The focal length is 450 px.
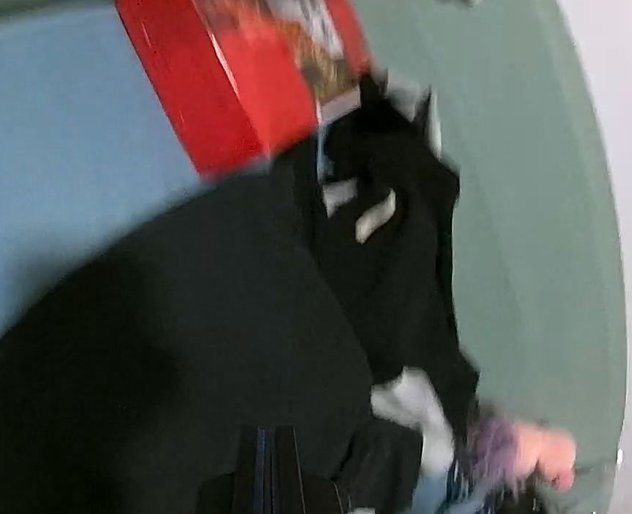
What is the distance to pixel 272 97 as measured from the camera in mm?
384

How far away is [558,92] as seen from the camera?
612 mm

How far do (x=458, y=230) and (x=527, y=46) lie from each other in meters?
0.341

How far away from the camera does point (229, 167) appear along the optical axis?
37.5 centimetres

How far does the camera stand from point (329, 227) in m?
0.440

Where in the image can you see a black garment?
[162, 371]

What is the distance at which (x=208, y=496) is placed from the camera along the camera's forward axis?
84mm

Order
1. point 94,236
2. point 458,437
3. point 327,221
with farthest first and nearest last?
point 458,437
point 327,221
point 94,236

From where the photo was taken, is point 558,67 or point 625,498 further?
point 625,498

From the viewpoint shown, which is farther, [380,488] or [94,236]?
[380,488]

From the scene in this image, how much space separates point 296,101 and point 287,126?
0.138ft

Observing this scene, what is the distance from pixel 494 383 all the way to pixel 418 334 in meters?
0.414

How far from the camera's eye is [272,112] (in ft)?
1.245

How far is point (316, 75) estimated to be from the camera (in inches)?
18.45

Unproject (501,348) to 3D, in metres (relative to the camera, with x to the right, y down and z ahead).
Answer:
(0.354, 0.161, 0.782)

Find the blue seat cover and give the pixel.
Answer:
[38, 131]

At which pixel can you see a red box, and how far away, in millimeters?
(227, 66), 338 millimeters

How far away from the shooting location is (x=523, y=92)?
24.89 inches

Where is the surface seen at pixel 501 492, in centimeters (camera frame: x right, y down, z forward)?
(34.3, 39.9, 66.5)

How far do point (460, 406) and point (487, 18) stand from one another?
0.603 metres
